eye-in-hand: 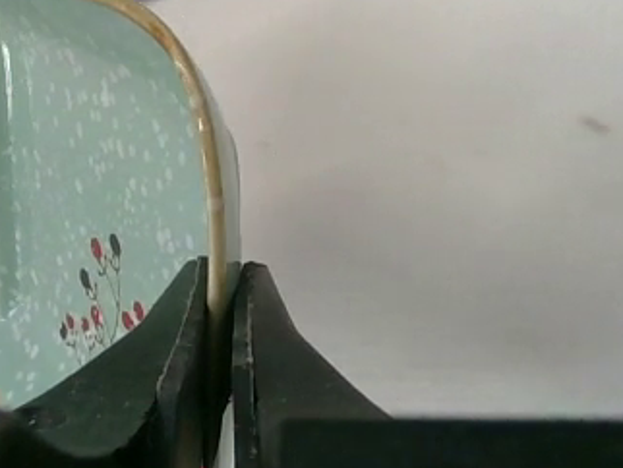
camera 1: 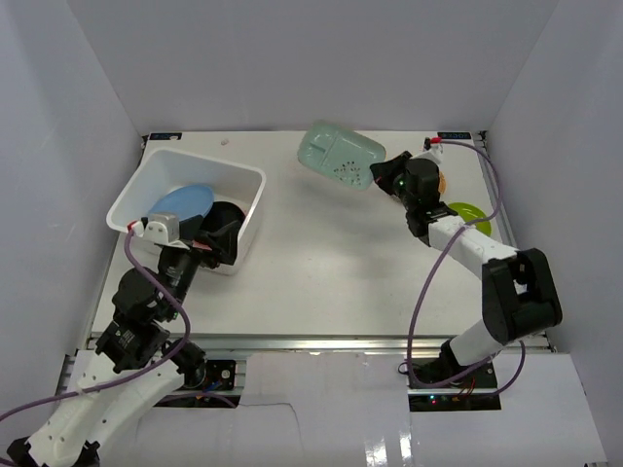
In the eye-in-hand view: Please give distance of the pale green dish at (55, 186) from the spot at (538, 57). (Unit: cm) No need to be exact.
~23 centimetres
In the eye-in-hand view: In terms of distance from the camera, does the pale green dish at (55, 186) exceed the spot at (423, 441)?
Yes
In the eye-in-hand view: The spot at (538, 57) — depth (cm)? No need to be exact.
~34 centimetres
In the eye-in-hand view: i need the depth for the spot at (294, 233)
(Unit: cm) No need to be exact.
~42 centimetres
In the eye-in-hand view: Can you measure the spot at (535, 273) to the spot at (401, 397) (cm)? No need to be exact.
~8 centimetres
